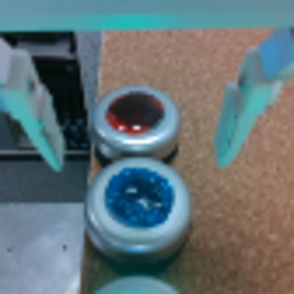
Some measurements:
need width of the blue light seen at [134, 197]
In inches, please. Just the number. 1.6
Depth estimate for the red button seen at [134, 113], please. In inches, please. Just the number. 10.4
Could you tell me how far apart the blue light seen at [134, 197] and the red button seen at [134, 113] really are in inches? Just the number. 2.7
